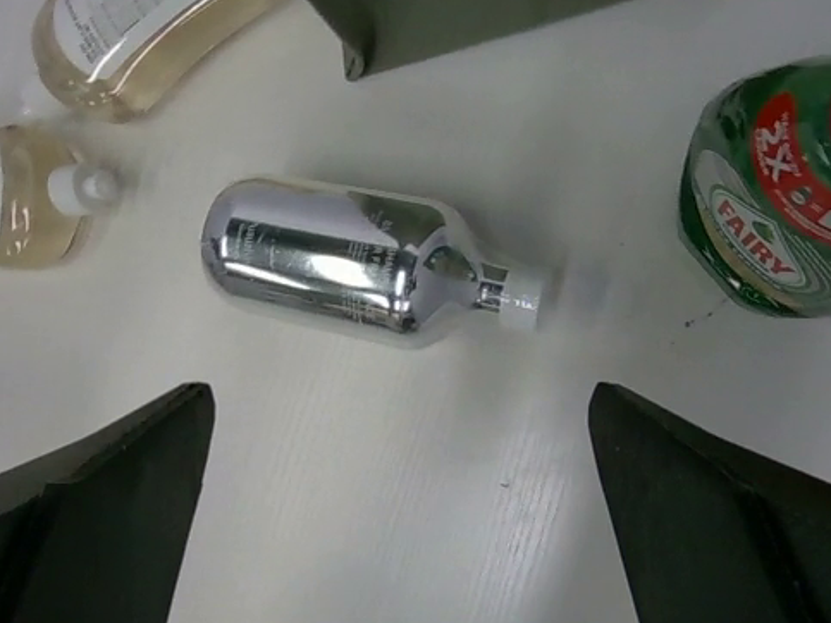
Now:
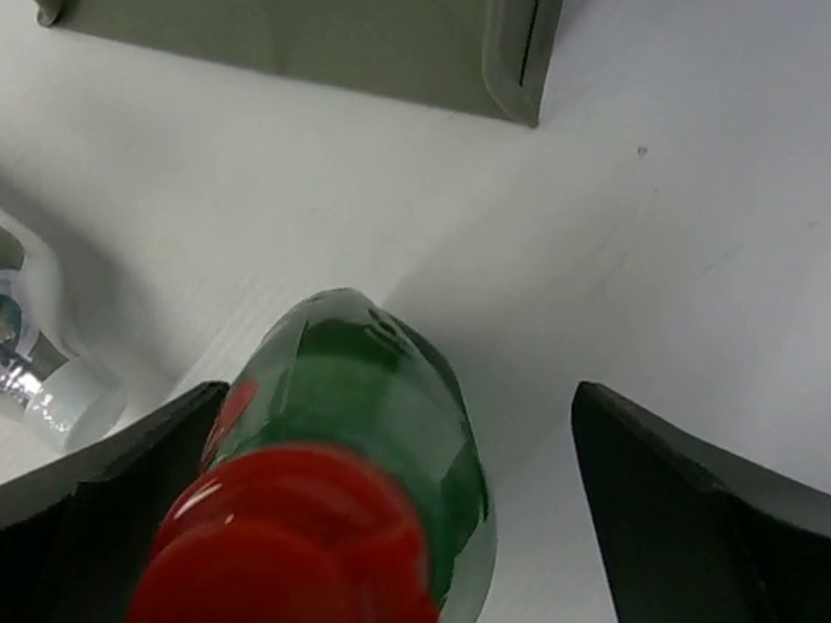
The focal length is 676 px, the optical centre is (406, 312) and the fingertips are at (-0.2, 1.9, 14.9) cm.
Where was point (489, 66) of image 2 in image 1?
out of view
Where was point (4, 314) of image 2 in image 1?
[454, 257]
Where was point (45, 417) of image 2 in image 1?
[519, 306]
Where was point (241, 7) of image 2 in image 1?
out of view
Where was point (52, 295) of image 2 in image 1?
[469, 235]
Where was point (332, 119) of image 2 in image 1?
[591, 37]
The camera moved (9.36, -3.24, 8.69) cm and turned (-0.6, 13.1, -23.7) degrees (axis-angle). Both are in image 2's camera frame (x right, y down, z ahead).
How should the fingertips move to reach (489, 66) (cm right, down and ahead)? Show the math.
In image 1: out of view, so can't triangulate
Depth ~ 21.7 cm
Right of the camera = (x - centre x) * depth / focal length = (489 - 406) * 21.7 / 676 = 2.7 cm
Down from the camera = (y - centre y) * depth / focal length = (66 - 312) * 21.7 / 676 = -7.9 cm
Offset = (right, down, depth) - fingertips = (2.7, -7.9, 21.7) - (-0.2, 1.9, 14.9) = (2.9, -9.8, 6.8) cm
Between the fingers? no
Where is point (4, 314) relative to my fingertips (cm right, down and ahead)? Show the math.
In image 1: (454, 257)
Lens distortion: small
With the camera's turn undone = (454, 257) rotated by (0.6, -13.1, 23.7) degrees = (323, 242)
Disparity in x = 323 - 4 = 319 px
Pixels from centre = 323 - 406 = -83 px
Depth = (focal length * move right - pixels from centre * move ahead) / disparity = (676 * 9.36 - (-83) * 8.69) / 319 = (6327.36 - (-721.27)) / 319 = 7048.63 / 319 = 22.1 cm
Right of the camera ~ -13.3 cm
Down from the camera ~ 0.1 cm
Offset = (right, down, depth) - fingertips = (-13.3, 0.1, 22.1) - (-0.2, 1.9, 14.9) = (-13.1, -1.8, 7.2) cm
Between the fingers? no
